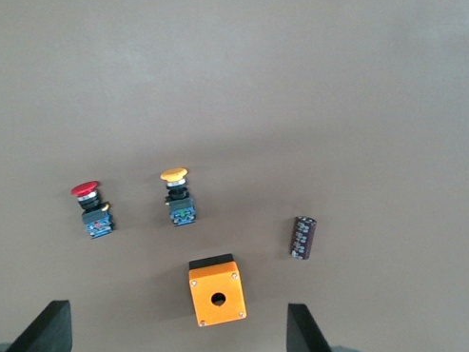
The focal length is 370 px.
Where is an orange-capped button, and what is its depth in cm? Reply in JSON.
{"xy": [178, 195], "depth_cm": 53.3}
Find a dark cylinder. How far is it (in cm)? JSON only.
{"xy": [302, 237], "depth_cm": 56.1}
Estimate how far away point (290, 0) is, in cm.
51.0
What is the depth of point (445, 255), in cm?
61.3
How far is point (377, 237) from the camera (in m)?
0.597
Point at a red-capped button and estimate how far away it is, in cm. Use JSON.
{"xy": [90, 206], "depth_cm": 52.6}
